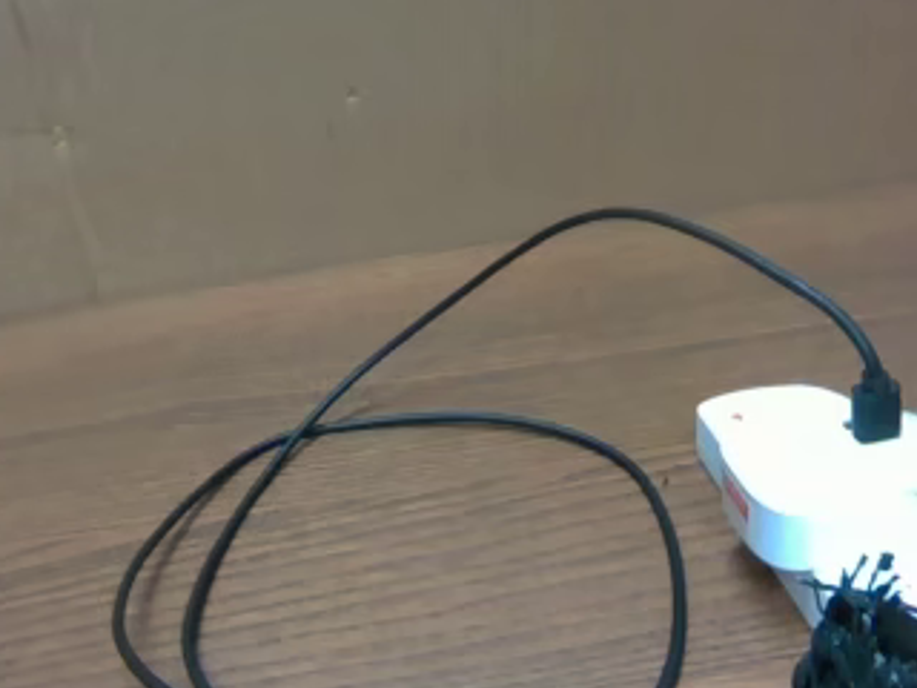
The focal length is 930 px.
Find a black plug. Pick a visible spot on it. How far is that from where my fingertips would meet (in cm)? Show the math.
Where the fingertips would meet: pixel (361, 636), depth ~ 9.5 cm
Black plug: pixel (878, 394), depth ~ 30.0 cm
Forward = object depth - fingertip depth = 30.0 - 9.5 = 20.5 cm
Right of the fingertips ~ 16.7 cm
Down from the fingertips ~ -0.2 cm
Straight-line distance = sqrt(forward**2 + right**2 + down**2) = sqrt(20.5**2 + 16.7**2 + (-0.2)**2) = 26.4 cm
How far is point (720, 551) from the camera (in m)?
0.351
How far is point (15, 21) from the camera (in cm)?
57.1
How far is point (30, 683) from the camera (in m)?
0.357
